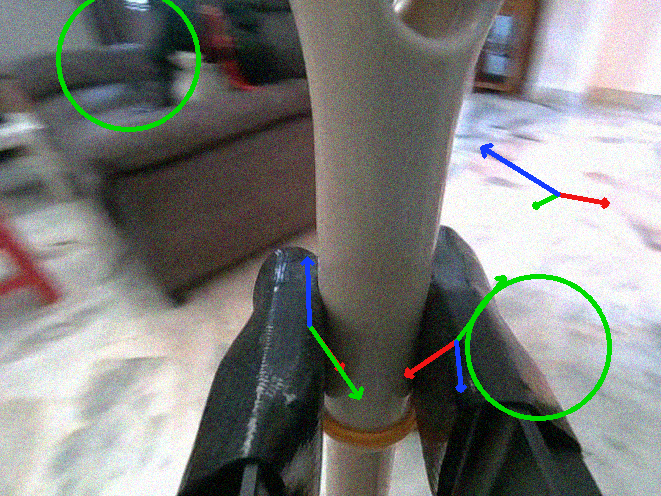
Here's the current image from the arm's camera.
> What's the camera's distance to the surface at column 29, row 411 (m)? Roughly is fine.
I'd say 0.94 m.
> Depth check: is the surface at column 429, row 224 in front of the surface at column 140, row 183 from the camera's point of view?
Yes
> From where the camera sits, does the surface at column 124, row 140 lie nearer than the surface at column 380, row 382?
No
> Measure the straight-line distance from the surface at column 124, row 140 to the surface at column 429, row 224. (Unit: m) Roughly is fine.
About 0.95 m.
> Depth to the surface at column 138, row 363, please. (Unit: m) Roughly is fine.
1.03 m, roughly.
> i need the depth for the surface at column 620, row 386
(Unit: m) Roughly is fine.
0.90 m or so.
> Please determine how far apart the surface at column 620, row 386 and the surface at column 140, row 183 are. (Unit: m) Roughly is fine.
Estimated: 1.13 m.
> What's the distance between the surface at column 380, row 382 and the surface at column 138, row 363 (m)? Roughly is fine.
Just about 1.09 m.
